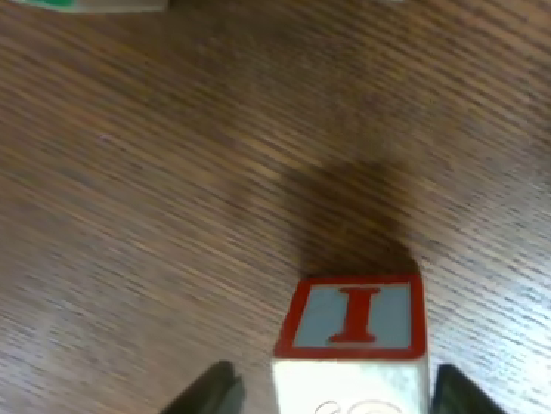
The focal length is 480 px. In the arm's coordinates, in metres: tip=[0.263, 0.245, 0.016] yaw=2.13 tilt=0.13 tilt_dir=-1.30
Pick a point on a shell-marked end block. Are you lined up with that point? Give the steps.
Shell-marked end block: at (352, 355)
Where the gripper would land: (331, 387)
Offset right in the image ≈ 0.005 m
Offset up in the image ≈ 0.011 m
Image right, in the arm's axes = (cos(yaw), sin(yaw)) = (cos(2.13), sin(2.13)) = (-0.531, 0.848)
Image up, in the arm's axes = (-sin(yaw), cos(yaw)) = (-0.848, -0.531)
Move = offset right × image right + offset up × image up = 0.005 × (-0.531, 0.848) + 0.011 × (-0.848, -0.531) = (-0.012, -0.002) m
Goal = tip + move = (0.263, 0.245) + (-0.012, -0.002) = (0.251, 0.243) m
Length of the move = √((-0.012)² + (-0.002)²) = 0.012 m
Lined up (within 0.02 m)? 0.012 < 0.02, so yes
